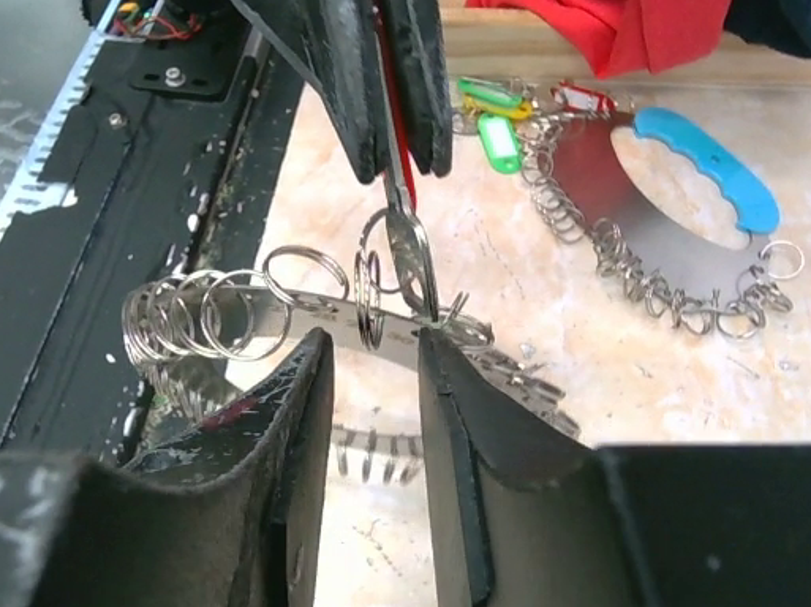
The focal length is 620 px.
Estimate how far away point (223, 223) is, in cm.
40.2
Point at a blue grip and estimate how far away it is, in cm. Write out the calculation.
Location: (759, 217)
Endpoints: (645, 107), (775, 227)
Size in pixels = sqrt((775 - 645)**2 + (227 - 107)**2) = 177 px
Real size ~ 11.5 cm
Distance = focal length * real size / size in pixels = 620 * 11.5 / 177 = 40.3 cm
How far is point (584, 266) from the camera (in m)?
0.373
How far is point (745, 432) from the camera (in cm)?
32.4
